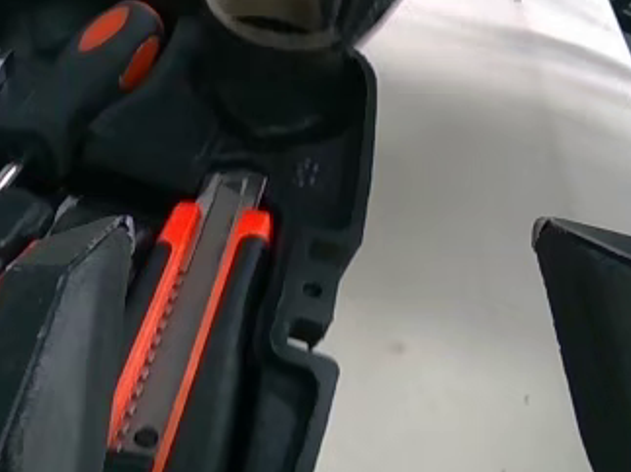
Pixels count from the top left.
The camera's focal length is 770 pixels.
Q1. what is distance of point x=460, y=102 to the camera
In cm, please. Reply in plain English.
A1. The camera is separated from point x=460, y=102 by 31.1 centimetres.

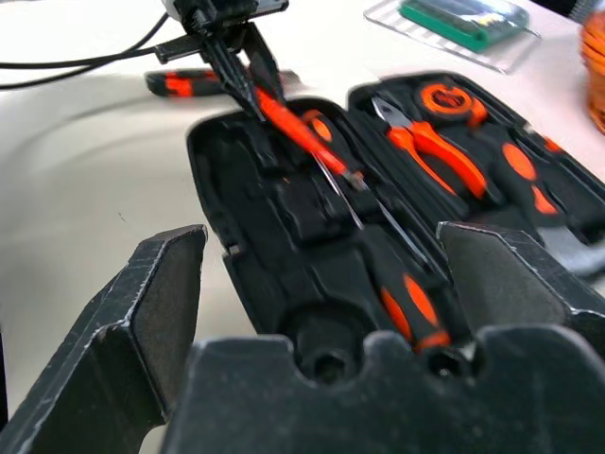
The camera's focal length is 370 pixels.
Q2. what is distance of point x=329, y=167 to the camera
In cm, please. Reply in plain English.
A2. The camera is separated from point x=329, y=167 by 27.8 centimetres.

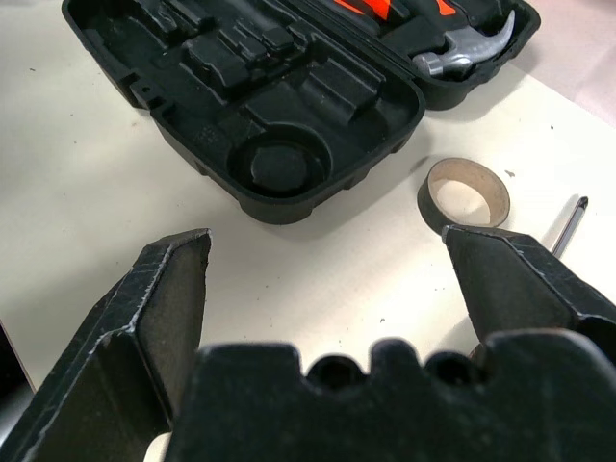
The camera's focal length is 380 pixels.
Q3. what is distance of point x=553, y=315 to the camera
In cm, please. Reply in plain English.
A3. The camera is separated from point x=553, y=315 by 6.3 centimetres.

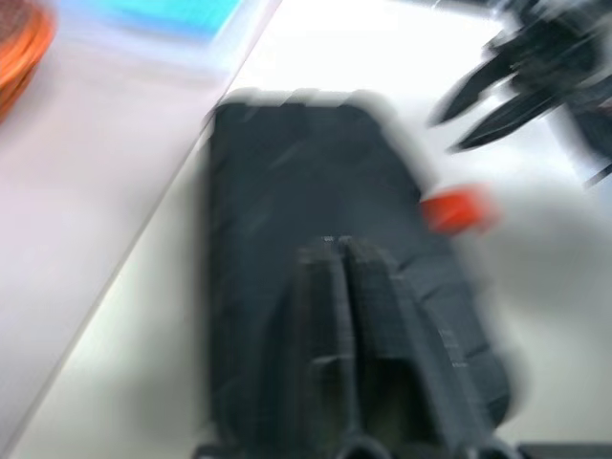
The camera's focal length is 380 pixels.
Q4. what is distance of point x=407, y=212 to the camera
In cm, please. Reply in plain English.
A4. The camera is separated from point x=407, y=212 by 21.6 centimetres.

